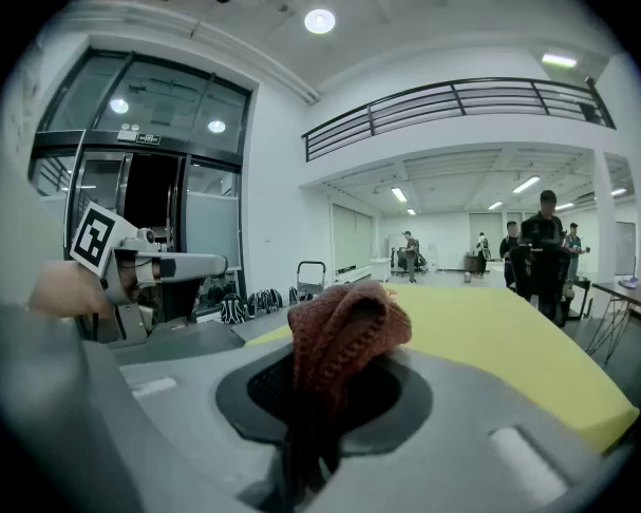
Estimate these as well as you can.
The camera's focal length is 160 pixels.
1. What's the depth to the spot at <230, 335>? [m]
I'd estimate 1.833 metres.
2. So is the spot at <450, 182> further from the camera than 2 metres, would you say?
yes
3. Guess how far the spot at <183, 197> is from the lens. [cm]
Approximately 186.7 centimetres.
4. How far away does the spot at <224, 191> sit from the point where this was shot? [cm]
Roughly 250.4 centimetres.
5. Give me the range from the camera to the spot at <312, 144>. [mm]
Estimated at 3157 millimetres.
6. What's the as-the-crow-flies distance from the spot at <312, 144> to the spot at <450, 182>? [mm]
About 3507 millimetres apart.
